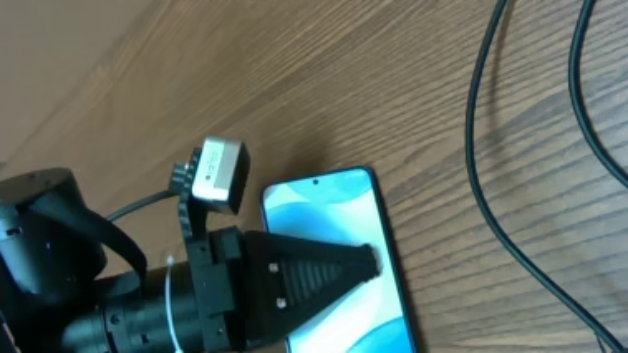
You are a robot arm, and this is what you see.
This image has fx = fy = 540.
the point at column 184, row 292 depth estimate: 12in
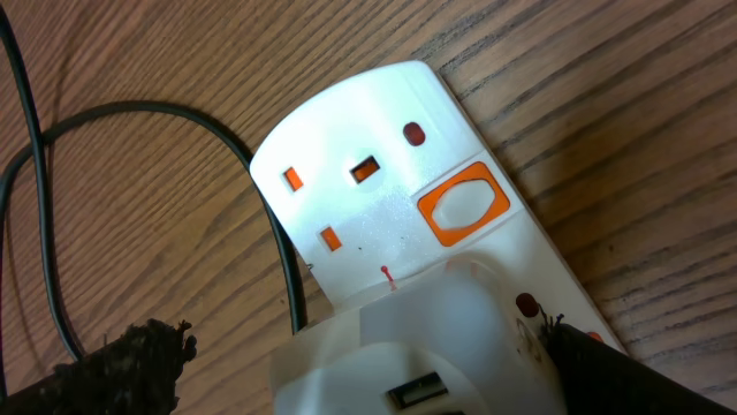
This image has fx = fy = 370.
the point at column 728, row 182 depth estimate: 4in
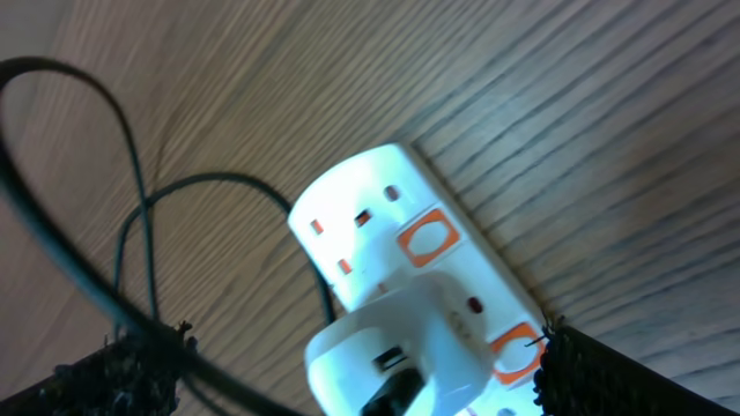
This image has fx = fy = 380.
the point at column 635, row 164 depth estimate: 5in
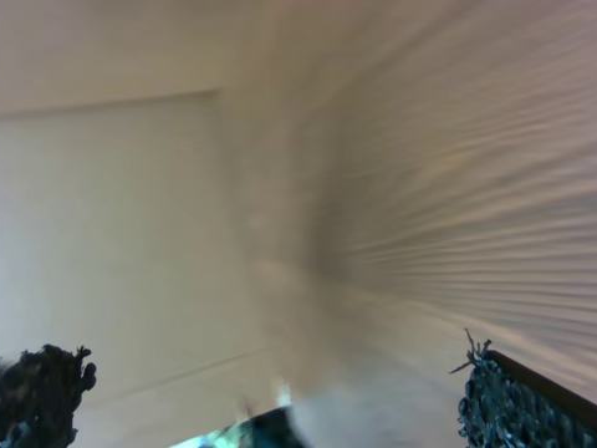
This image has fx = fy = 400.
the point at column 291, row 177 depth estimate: 22in
